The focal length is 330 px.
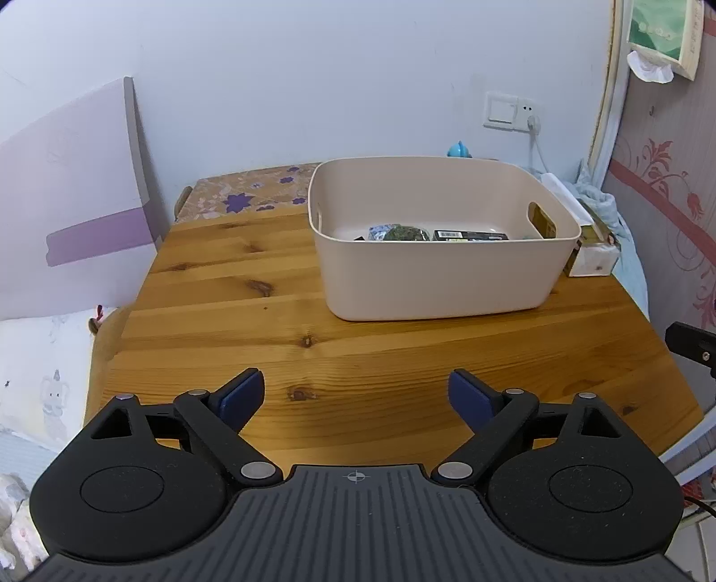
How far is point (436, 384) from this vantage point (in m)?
0.310

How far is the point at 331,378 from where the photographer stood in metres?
0.317

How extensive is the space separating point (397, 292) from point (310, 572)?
29.1 centimetres

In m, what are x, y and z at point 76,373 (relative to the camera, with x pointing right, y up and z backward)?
(-0.673, -0.192, -0.571)

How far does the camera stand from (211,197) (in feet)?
1.984

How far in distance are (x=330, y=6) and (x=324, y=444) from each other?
71.6 centimetres

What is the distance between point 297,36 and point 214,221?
40.2cm

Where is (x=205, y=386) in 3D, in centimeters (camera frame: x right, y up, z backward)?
(-15.5, -9.5, -30.6)

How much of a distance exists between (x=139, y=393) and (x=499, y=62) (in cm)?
89.1

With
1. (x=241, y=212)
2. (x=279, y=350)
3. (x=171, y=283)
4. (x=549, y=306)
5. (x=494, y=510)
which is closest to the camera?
(x=494, y=510)

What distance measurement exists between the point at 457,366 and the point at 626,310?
0.298 meters

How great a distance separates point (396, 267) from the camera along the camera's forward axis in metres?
0.295

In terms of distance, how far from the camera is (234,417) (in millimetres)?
105

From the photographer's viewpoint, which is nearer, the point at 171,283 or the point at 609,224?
the point at 171,283

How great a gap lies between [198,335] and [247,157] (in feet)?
1.555

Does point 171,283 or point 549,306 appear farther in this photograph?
point 171,283

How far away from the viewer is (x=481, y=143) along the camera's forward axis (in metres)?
0.719

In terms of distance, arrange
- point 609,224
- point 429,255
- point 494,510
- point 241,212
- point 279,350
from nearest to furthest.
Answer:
point 494,510, point 429,255, point 279,350, point 241,212, point 609,224

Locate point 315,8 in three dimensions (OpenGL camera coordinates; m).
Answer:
(-0.080, 0.552, -0.467)

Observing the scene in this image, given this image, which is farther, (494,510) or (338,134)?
(338,134)

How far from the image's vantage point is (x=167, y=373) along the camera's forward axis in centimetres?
31.5

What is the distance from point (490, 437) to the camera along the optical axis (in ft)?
0.237

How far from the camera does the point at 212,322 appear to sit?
0.370 meters
